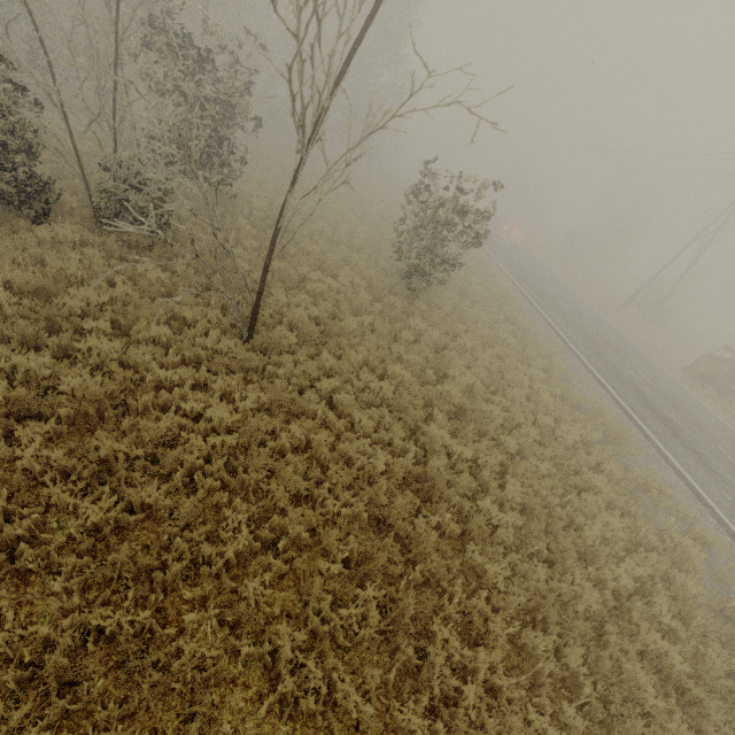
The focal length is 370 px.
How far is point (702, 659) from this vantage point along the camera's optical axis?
646 cm

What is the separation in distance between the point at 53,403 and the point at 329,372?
5225 mm

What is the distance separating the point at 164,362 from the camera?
717 cm

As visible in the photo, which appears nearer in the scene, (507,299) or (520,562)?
(520,562)

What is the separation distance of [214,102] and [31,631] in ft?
49.2

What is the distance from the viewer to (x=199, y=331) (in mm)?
8227

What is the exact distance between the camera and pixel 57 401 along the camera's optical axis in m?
5.69

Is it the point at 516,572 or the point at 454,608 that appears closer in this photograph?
the point at 454,608

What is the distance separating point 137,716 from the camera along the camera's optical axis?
3691 millimetres

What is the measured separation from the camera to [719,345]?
34.8 m

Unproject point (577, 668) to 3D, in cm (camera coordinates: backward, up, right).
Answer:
(-545, -447, 311)

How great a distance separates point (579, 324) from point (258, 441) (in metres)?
20.1

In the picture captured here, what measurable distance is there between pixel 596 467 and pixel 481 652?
285 inches

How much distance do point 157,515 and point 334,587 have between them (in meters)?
2.73

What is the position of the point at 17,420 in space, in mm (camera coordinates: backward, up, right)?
(-5504, -800, -5237)

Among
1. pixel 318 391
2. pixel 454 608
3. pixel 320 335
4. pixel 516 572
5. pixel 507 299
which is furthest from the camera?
pixel 507 299

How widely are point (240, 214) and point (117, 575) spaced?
1346cm

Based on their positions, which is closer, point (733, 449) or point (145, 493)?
point (145, 493)

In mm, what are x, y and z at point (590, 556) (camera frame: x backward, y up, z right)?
(-7449, -3829, 4528)

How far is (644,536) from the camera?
870cm

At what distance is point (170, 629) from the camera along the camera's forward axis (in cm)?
407

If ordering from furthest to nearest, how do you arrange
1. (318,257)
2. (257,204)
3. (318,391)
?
(257,204) → (318,257) → (318,391)

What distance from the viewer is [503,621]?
5.48 m
